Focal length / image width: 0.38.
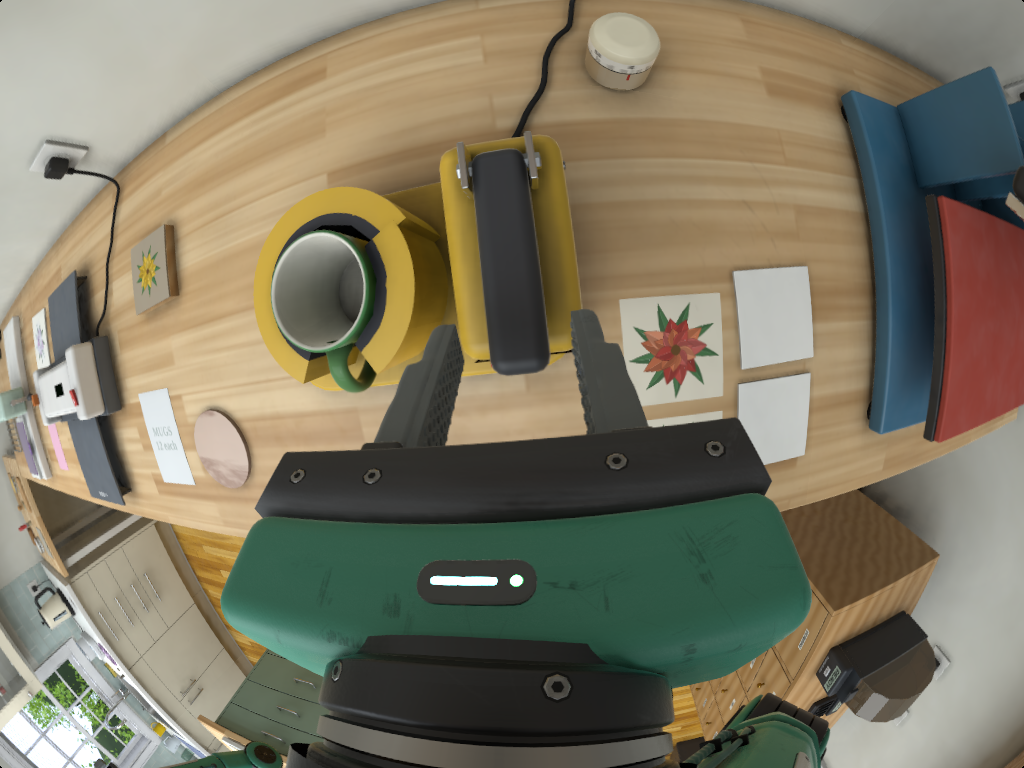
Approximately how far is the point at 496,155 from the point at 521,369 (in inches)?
4.47

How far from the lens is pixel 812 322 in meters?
0.312

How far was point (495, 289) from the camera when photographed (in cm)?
18.1

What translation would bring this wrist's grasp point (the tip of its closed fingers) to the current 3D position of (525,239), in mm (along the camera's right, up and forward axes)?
(5, 50, 15)

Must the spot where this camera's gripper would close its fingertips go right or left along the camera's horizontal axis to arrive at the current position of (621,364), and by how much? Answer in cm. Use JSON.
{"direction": "right", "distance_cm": 3.3}

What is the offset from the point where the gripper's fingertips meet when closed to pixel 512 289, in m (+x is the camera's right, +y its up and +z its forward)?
(-0.001, 0.025, 0.016)

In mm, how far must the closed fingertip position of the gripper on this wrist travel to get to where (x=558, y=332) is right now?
58

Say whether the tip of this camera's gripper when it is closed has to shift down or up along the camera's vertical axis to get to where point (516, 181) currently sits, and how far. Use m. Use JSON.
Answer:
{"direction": "up", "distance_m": 0.083}

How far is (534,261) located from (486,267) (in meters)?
0.024

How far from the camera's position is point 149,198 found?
1.096 ft

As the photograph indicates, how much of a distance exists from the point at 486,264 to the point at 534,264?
0.92 inches

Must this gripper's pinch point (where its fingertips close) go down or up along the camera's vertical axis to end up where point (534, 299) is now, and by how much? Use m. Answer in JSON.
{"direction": "up", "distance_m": 0.020}

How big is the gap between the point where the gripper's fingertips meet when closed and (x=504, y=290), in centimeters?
3.0

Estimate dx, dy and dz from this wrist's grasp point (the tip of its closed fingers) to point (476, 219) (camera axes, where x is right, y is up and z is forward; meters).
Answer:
(-0.020, 0.064, 0.021)

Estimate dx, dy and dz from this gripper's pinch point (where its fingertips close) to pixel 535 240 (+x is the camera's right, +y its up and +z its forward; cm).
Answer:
(1.0, 5.1, 1.9)

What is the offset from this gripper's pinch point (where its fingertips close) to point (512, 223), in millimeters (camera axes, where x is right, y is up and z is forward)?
(-1, 59, 15)

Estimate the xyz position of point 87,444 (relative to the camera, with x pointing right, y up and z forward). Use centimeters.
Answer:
(-81.5, -11.6, 40.5)

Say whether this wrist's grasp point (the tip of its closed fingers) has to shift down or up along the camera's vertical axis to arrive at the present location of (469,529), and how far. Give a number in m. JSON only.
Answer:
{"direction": "down", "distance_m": 0.045}

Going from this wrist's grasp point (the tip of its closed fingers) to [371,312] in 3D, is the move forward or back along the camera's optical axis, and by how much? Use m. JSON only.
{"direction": "forward", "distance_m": 0.066}

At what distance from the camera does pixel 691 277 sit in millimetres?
317
